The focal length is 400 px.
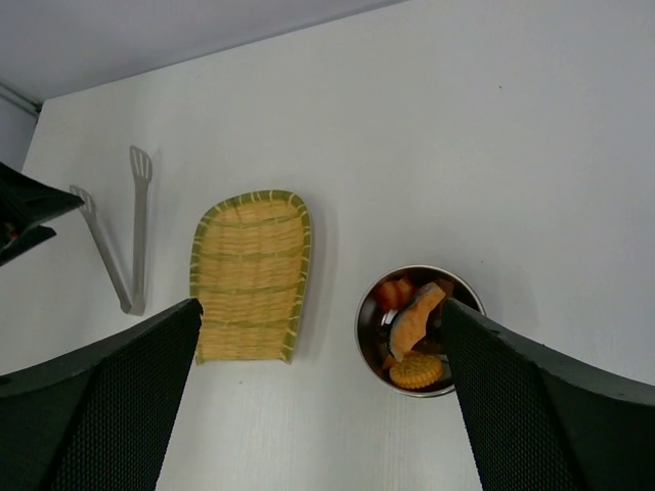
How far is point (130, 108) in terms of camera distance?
28.59 inches

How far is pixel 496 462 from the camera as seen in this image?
10.1 cm

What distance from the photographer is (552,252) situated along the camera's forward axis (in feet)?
1.30

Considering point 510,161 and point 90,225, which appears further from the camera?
point 90,225

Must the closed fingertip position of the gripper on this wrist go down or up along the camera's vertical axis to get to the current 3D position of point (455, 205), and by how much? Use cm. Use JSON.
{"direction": "up", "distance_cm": 6.9}

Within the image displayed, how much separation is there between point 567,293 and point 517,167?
0.473 ft

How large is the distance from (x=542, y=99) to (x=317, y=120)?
0.28 m

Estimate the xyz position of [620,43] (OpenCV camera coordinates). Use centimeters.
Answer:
(32.2, -22.6, 43.6)

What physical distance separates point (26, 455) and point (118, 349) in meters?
0.03

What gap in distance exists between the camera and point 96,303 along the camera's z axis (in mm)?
602

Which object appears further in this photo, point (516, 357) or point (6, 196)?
point (6, 196)

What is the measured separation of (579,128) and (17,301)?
0.86 meters

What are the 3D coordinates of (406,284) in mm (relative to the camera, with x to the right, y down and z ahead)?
(76, 34, 386)

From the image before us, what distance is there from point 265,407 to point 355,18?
1.817 feet

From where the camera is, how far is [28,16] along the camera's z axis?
0.67m

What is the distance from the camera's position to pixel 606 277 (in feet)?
1.22

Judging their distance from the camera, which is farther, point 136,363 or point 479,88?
point 479,88

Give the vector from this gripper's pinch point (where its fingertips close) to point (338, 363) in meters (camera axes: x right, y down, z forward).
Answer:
(0.015, 0.106, 0.291)

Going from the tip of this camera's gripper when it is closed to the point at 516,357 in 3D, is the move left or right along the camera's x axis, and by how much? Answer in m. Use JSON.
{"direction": "right", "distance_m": 0.047}

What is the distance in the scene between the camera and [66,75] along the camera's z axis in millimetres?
794

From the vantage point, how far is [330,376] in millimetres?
439

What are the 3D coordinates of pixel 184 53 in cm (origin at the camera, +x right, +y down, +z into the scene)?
(-25.9, -35.5, 72.2)

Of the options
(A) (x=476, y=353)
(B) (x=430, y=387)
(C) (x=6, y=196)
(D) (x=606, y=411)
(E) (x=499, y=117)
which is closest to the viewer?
(D) (x=606, y=411)

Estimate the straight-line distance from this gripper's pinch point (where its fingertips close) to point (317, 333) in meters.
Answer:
0.32

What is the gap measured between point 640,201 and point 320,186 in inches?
13.44

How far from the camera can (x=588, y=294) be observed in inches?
14.69

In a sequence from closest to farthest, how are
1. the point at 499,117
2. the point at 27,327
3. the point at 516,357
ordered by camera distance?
the point at 516,357 → the point at 499,117 → the point at 27,327
